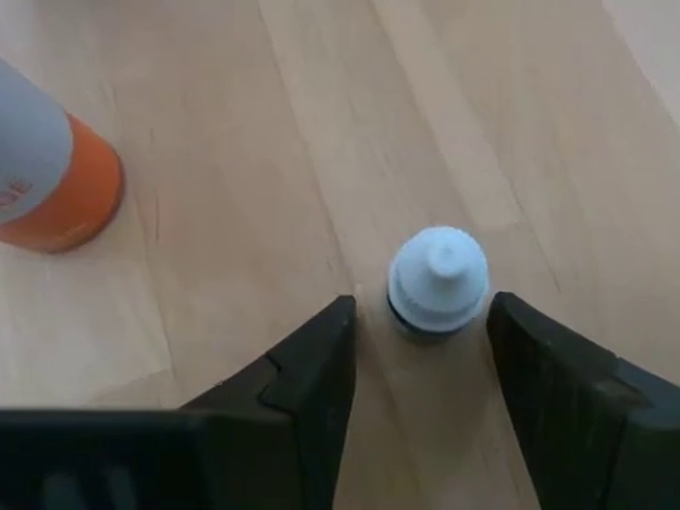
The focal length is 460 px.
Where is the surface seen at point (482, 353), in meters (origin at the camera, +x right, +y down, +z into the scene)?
(0.029, 0.020, 0.092)

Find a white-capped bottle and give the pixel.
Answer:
[437, 281]

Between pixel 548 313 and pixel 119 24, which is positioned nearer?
pixel 548 313

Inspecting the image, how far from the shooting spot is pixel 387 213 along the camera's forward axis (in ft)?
0.330

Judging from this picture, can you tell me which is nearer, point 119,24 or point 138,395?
point 138,395

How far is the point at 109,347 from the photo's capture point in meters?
0.103

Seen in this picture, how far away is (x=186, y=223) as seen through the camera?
0.107 m

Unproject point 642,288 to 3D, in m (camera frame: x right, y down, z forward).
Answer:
(0.063, 0.007, 0.090)

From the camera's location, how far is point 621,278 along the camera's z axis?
0.091m

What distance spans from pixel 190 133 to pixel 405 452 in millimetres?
86

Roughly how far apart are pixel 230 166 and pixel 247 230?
0.016 metres

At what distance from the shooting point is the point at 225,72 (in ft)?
0.372

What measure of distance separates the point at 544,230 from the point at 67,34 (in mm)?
127

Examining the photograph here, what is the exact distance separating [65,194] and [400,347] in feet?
0.249

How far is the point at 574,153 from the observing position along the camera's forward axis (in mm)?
97

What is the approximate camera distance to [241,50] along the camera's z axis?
11.4 cm

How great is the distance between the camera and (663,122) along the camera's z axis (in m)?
0.096
